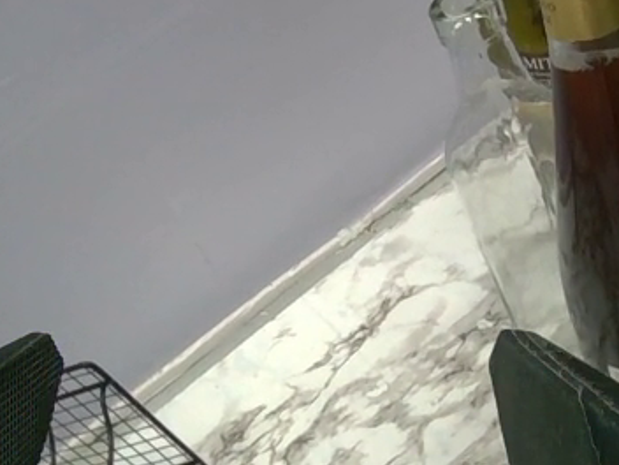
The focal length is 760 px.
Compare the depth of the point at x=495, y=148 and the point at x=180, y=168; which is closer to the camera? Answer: point at x=495, y=148
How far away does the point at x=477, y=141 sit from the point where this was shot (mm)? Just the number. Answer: 352
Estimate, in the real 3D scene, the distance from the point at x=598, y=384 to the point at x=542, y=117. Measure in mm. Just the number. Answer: 244
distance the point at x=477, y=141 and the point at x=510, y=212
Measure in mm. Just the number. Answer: 43
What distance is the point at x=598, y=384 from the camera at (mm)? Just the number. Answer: 112
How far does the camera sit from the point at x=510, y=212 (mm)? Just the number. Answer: 372
